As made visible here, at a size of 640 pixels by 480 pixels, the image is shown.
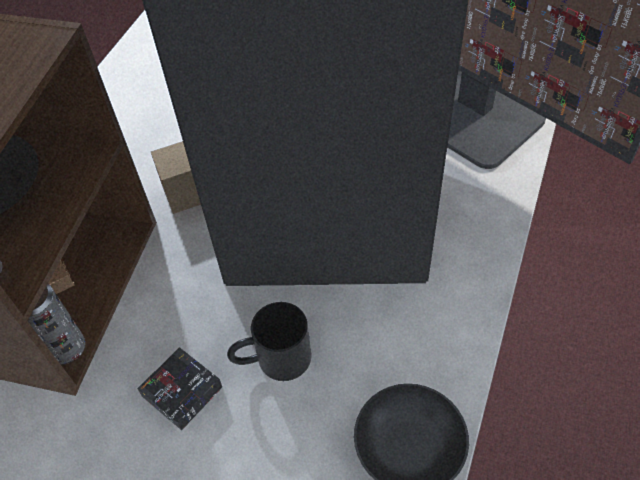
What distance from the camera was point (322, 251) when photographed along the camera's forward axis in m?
0.941

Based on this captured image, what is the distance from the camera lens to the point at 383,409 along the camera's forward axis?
2.870ft

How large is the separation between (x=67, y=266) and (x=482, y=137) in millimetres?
683

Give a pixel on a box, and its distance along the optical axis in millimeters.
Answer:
[176,177], 1041 millimeters

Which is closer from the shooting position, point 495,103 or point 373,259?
point 373,259

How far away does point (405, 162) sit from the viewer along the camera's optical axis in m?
0.798

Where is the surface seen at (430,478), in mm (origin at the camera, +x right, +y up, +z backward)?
(130, -281, -826)

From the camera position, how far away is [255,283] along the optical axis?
1006mm

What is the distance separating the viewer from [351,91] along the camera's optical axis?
28.12 inches

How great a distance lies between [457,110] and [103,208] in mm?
603

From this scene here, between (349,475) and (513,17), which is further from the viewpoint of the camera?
(513,17)

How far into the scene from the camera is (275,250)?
940 mm

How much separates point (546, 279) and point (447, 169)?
2.368 ft

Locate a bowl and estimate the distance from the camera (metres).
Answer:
[411,435], 0.865 metres

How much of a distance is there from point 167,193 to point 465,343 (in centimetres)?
48.8

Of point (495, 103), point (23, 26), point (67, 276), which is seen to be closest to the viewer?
point (23, 26)

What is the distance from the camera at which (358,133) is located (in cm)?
76.2

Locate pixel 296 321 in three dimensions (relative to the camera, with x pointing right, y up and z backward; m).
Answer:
(-0.031, -0.107, -0.920)

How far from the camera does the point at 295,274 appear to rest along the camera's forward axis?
3.236 feet
